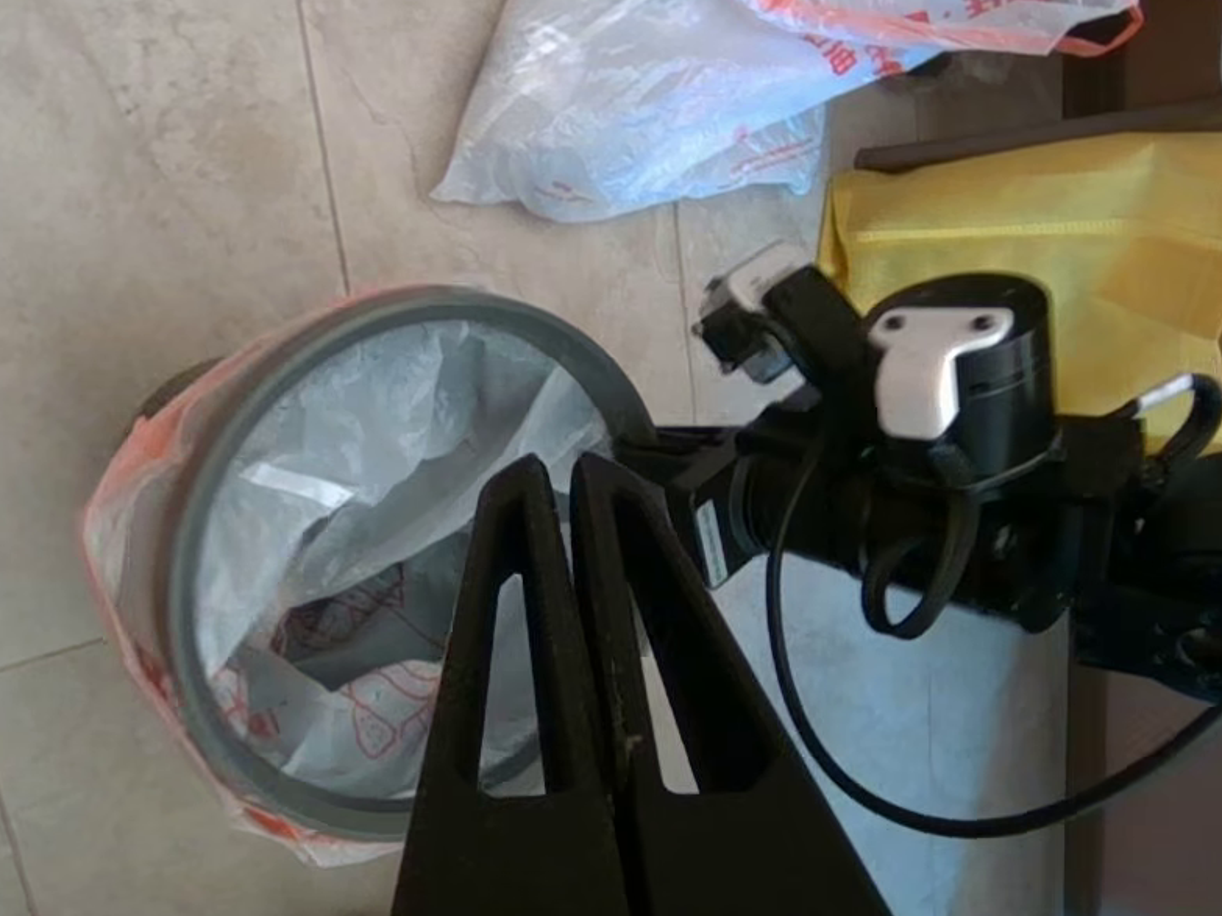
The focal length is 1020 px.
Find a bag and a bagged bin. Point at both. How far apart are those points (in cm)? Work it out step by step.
Bag: at (834, 7), depth ≈ 68.9 cm
Bagged bin: at (280, 509), depth ≈ 43.2 cm
Offset in the image plane ≈ 48.0 cm
Depth offset = 68.9 − 43.2 = 25.7 cm
Total distance = √(offset in the image plane² + depth offset²) = √(48.0² + 25.7²) = 54.4 cm
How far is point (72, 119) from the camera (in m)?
0.61
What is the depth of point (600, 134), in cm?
70.3
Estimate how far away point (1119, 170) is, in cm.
69.7
